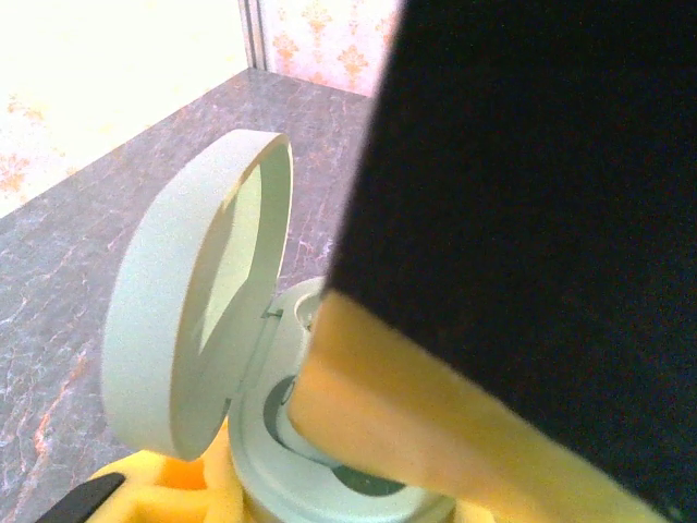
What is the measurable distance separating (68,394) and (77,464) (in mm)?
65

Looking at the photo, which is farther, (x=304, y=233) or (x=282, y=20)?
(x=282, y=20)

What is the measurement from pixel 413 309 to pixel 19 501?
403 millimetres

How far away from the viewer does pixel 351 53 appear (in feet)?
2.468

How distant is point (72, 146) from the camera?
22.68 inches

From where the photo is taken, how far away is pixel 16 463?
32.2 cm

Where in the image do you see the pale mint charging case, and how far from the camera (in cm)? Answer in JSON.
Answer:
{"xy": [263, 426], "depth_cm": 7.4}

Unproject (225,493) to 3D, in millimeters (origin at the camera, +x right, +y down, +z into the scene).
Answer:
(-19, 37, 69)

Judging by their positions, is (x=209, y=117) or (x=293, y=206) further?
(x=209, y=117)

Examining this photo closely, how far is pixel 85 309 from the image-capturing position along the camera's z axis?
1.379 feet

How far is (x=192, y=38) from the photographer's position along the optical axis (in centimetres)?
69.4

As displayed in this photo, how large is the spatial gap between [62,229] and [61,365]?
19.5cm

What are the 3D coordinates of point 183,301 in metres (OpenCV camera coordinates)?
(-0.022, 0.005, 0.060)

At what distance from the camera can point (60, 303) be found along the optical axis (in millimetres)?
425

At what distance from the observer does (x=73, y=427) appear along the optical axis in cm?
34.1

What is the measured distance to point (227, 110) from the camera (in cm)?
69.6

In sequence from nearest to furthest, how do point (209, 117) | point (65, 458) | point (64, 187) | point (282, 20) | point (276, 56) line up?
point (65, 458)
point (64, 187)
point (209, 117)
point (282, 20)
point (276, 56)

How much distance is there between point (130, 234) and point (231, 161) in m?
0.477
